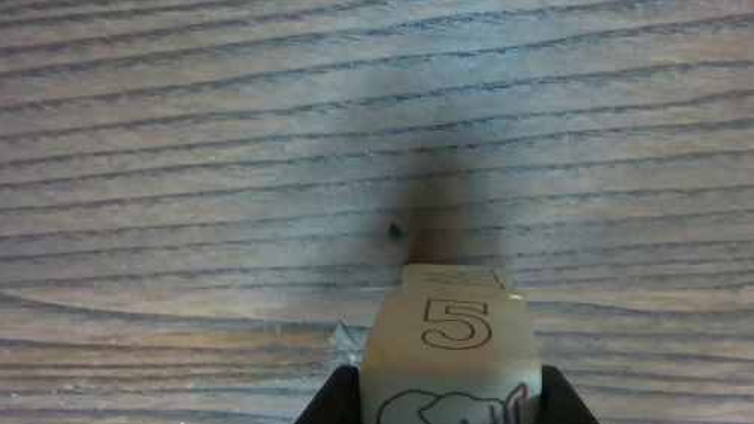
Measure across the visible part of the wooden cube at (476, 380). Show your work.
Real span ~ 3.1 cm
Edges: (361, 380), (539, 380)
Span in the image = 539 - 361 = 178 px
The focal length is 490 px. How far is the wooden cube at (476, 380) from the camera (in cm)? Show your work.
Distance from the camera = focal length * real span / span in the image = 490 * 3.1 / 178 = 8.5 cm
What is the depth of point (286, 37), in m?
0.139
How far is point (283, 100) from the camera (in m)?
0.141
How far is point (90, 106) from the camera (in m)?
0.140
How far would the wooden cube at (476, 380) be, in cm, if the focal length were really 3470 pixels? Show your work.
Distance from the camera = focal length * real span / span in the image = 3470 * 3.1 / 178 = 60.4 cm
